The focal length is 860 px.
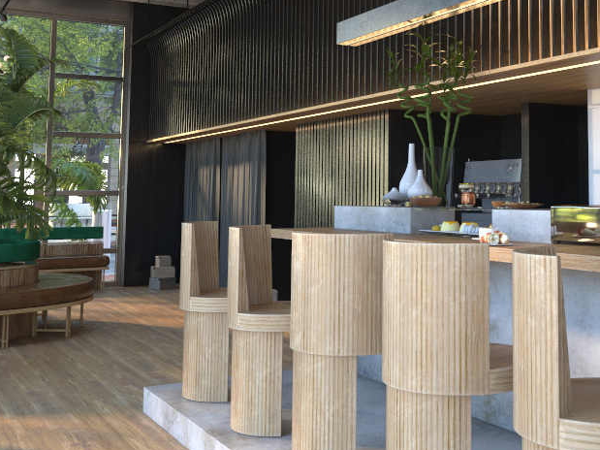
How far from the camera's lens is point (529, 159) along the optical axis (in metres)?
6.77

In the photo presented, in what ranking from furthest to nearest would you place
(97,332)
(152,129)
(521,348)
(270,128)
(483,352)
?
(152,129), (270,128), (97,332), (483,352), (521,348)

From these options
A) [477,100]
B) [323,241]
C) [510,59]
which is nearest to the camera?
[323,241]

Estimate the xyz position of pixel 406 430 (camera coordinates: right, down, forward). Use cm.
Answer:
(35, 67, 291)

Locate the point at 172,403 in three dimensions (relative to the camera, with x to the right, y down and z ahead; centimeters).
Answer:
(-67, 95, 503)

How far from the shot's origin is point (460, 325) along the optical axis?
109 inches

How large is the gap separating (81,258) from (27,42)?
382cm

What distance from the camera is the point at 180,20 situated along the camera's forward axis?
438 inches

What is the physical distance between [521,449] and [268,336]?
1.28 meters

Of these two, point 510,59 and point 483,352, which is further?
point 510,59

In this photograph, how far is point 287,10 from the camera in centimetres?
825

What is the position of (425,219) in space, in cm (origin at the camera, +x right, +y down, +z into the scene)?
(70, -2, 486)

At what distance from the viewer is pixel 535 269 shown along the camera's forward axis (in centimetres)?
220

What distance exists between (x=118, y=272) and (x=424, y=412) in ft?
34.6

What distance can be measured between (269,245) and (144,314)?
214 inches

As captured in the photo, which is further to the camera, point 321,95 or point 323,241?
point 321,95

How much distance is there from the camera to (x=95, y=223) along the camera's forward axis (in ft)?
42.3

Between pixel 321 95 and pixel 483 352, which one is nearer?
pixel 483 352

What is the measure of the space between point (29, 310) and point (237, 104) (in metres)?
2.99

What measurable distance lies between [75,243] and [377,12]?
840cm

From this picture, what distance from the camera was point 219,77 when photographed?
1010 centimetres

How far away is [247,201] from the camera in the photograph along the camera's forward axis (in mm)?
10487

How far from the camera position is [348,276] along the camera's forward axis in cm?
352
